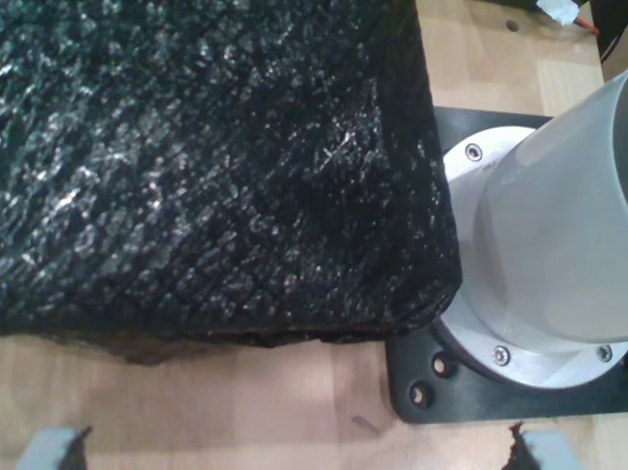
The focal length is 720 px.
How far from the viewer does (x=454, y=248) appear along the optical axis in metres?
0.23

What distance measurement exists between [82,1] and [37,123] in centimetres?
4.1

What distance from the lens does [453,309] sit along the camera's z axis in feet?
1.00

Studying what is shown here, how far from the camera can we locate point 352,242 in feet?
0.69

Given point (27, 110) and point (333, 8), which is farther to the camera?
point (333, 8)

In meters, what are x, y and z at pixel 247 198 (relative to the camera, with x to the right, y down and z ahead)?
(-0.019, -0.010, 0.202)

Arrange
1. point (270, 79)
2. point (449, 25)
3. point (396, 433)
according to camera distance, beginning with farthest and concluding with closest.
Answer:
point (449, 25) > point (396, 433) > point (270, 79)

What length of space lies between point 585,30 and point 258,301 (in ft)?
0.94

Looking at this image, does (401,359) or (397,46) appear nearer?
(397,46)

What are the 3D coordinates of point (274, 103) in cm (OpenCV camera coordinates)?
(-1.2, -3.9, 21.4)

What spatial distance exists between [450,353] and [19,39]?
206 millimetres

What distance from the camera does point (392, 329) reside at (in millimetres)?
214

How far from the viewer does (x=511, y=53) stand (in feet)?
1.24

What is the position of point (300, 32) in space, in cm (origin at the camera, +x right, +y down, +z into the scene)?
(-0.4, -6.3, 22.7)

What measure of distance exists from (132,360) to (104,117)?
98 mm

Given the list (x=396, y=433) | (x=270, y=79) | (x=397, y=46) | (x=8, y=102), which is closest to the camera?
(x=8, y=102)

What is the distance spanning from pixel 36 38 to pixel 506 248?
7.04 inches

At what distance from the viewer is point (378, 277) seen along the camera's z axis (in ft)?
0.69

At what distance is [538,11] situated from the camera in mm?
389

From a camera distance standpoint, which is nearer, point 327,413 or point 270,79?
point 270,79

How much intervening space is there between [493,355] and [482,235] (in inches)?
2.08

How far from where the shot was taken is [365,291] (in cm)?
20.8

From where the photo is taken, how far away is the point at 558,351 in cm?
31.3
